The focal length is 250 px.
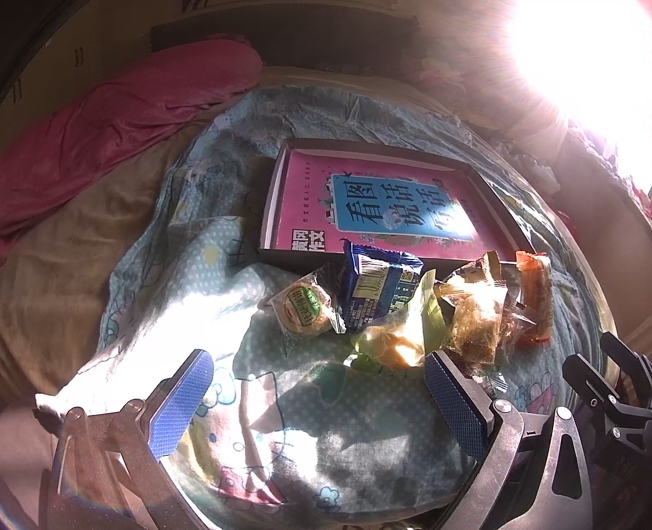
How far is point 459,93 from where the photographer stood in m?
1.119

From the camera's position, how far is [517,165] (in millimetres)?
999

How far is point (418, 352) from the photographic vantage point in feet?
0.511

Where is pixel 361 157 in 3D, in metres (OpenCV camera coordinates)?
(0.061, -0.184, 0.345)

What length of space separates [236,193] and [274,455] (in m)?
0.257

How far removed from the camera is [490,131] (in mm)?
1196

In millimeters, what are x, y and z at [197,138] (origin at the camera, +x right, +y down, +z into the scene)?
(-226, -259, 369)

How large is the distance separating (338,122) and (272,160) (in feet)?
0.758

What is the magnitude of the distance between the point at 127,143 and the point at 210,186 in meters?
0.330

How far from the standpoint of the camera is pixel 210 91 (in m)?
0.526

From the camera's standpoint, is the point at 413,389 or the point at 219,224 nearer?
the point at 413,389

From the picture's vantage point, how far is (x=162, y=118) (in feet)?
1.326

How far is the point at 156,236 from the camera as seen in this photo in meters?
0.224

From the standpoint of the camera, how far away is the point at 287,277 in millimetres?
193

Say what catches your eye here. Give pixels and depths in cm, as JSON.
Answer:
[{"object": "pale green packet", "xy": [401, 330], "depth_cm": 14.9}, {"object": "dark blue packet", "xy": [377, 290], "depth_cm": 17.4}]

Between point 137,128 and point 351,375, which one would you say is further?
point 137,128

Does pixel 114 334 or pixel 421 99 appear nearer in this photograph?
pixel 114 334

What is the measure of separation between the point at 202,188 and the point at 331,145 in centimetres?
19.1
